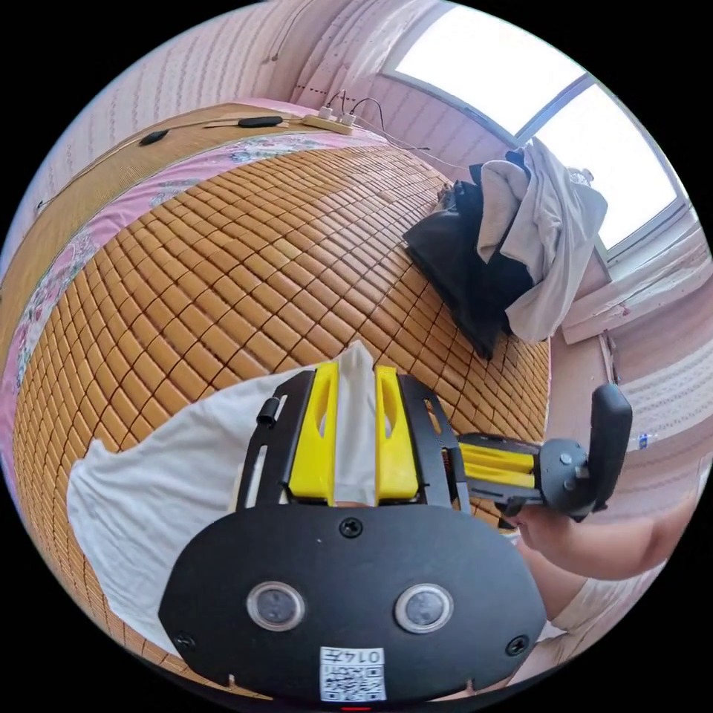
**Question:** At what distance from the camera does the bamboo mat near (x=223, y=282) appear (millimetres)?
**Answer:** ~196 mm

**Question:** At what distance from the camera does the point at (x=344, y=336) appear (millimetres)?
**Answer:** ~234 mm

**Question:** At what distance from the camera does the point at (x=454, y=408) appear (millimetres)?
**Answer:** ~261 mm

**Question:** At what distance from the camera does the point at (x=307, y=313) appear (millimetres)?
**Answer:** ~225 mm

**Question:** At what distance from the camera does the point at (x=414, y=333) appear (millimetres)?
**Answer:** ~274 mm

